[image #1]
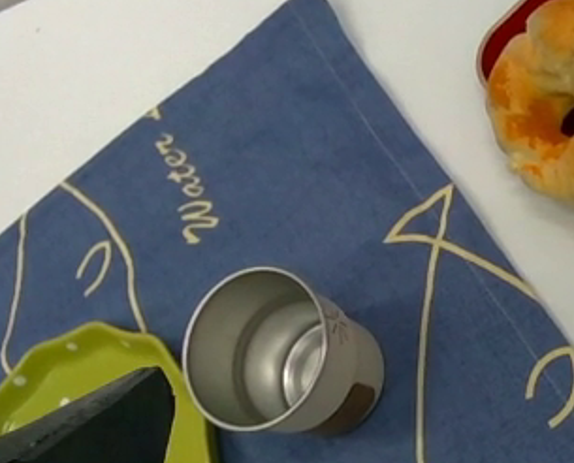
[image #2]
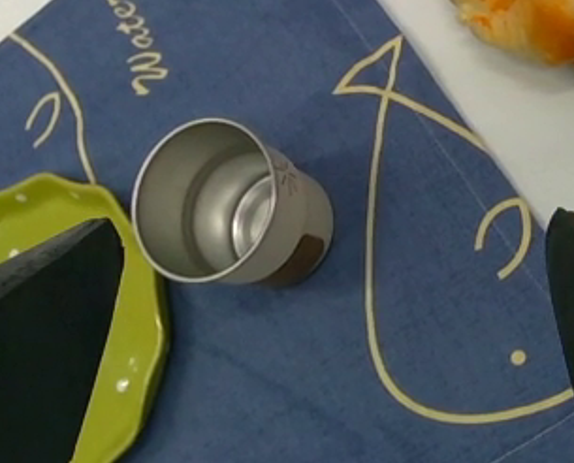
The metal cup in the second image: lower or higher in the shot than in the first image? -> higher
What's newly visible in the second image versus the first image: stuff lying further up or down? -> down
